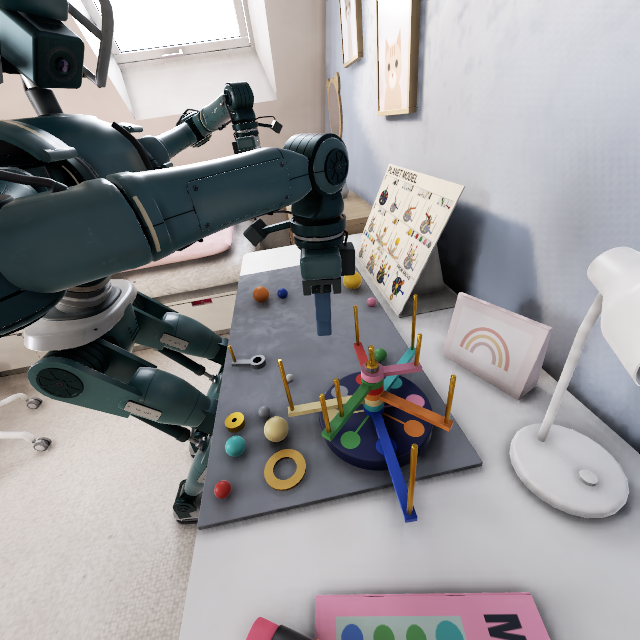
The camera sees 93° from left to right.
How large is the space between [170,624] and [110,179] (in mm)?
1131

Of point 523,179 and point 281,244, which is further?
point 281,244

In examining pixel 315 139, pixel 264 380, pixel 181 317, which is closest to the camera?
pixel 315 139

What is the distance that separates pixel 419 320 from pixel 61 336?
76.8 cm

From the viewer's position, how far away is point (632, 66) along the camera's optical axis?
341 millimetres

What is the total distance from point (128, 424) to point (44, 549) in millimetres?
496

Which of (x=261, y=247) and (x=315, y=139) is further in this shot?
(x=261, y=247)

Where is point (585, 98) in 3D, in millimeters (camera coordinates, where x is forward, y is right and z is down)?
(396, 347, -289)

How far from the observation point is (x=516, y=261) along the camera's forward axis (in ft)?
1.877

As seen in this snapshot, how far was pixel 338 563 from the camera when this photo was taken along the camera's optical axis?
0.343 meters

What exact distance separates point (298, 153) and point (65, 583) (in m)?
1.383

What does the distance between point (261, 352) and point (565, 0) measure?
71.9 cm

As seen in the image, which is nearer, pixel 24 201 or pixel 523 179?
pixel 24 201

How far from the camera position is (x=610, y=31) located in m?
0.355

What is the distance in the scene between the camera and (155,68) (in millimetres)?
1811

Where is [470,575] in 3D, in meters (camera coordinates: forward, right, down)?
(0.321, 0.159, 0.270)

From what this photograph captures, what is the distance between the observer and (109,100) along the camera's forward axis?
173.9cm

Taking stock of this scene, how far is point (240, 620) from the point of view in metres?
0.314

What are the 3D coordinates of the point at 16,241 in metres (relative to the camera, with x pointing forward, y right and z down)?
(0.177, -0.177, -0.046)

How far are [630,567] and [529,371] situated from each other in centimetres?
23.4

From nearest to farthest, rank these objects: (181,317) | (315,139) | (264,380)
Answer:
(315,139) → (264,380) → (181,317)

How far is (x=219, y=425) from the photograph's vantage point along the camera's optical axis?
515mm

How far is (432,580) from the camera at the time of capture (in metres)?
0.321
